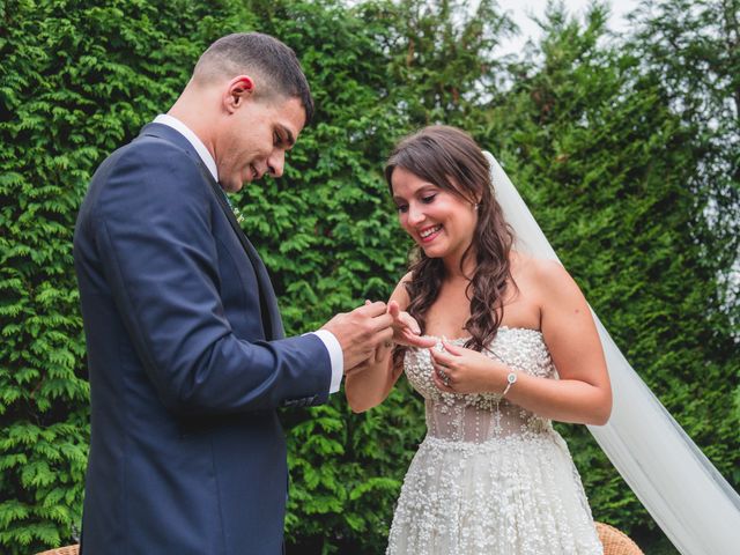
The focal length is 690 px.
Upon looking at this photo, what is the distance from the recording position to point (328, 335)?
1.75 m

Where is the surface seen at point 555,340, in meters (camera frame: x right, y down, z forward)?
(0.68, 0.23, 2.51)

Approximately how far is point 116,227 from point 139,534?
2.33 ft

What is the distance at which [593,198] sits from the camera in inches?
203

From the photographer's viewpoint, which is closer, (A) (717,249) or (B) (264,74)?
(B) (264,74)

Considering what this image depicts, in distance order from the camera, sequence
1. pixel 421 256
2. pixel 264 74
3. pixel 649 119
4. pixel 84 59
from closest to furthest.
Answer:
pixel 264 74, pixel 421 256, pixel 84 59, pixel 649 119

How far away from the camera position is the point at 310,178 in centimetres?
441

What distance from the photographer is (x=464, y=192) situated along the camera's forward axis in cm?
268

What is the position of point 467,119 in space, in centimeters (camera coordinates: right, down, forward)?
(69, -111, 484)

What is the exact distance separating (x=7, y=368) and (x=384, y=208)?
7.84ft

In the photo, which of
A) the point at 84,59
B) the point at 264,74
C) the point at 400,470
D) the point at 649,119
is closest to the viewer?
the point at 264,74

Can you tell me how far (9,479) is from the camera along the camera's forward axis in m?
3.59

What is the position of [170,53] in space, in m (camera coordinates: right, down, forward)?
(-1.17, -1.31, 4.03)

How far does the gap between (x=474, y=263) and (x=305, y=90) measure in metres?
1.15

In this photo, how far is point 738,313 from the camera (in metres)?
5.36

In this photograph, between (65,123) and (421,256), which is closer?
(421,256)

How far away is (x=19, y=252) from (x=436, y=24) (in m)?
3.15

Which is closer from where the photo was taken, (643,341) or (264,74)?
(264,74)

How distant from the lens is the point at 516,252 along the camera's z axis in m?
2.79

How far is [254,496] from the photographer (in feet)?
5.59

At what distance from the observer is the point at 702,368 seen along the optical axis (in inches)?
210

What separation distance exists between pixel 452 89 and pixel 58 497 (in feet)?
11.8

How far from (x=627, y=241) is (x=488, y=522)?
3311 millimetres
